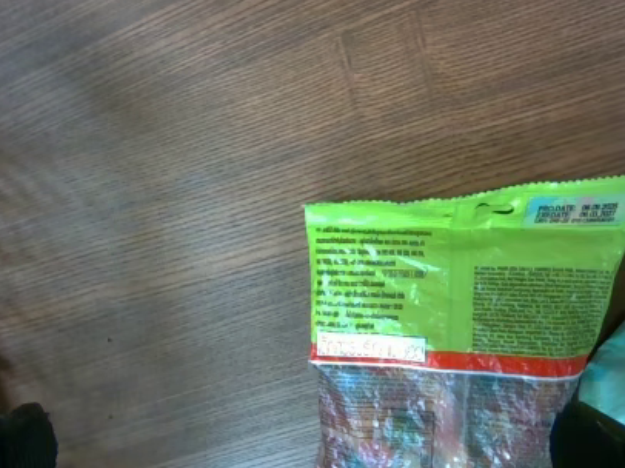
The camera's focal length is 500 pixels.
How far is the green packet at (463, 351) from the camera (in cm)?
22.0
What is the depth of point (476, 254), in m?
0.22
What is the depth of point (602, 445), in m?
0.08
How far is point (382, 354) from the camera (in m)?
0.23
